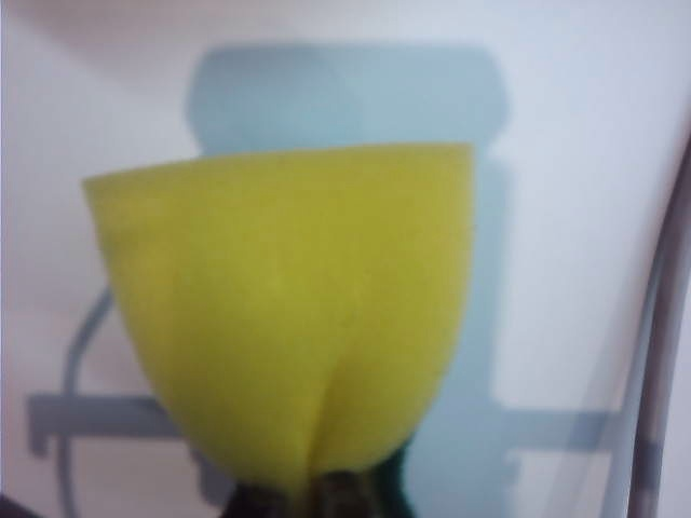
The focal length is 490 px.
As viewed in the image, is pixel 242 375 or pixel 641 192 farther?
pixel 641 192

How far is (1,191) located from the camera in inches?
5.34

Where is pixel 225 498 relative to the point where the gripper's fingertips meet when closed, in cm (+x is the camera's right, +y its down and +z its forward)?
(-3.0, 3.6, 5.5)

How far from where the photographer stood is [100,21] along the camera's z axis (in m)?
0.128

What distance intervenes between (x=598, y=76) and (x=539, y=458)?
0.112 metres

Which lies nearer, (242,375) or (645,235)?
(242,375)

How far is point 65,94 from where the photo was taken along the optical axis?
13.1cm

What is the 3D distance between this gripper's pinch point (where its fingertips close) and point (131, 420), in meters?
0.077

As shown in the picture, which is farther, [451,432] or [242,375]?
[451,432]

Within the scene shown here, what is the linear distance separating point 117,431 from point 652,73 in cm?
18.2

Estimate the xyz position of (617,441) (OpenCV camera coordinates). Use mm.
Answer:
(81, 56, 150)

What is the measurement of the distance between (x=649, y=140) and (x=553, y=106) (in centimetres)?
2.9

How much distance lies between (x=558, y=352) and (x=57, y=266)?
0.480 feet

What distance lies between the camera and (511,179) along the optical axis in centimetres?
13.7

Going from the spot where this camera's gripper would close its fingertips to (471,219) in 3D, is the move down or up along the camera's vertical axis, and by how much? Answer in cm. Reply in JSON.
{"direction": "up", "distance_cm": 4.8}

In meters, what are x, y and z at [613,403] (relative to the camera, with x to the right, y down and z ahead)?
(0.078, 0.044, 0.148)

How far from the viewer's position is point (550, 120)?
13.4cm

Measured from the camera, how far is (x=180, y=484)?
15.0cm

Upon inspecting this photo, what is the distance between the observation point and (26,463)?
5.87 inches

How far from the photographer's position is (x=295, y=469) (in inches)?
3.27

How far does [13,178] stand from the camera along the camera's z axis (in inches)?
5.32

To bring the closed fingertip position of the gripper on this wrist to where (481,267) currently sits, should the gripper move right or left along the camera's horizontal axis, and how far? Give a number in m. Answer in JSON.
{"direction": "right", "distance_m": 0.046}

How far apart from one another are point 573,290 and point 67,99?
0.150 metres

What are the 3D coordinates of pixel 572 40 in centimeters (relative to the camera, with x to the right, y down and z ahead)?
(5.8, -5.7, 13.0)

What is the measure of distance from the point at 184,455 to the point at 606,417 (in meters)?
0.128
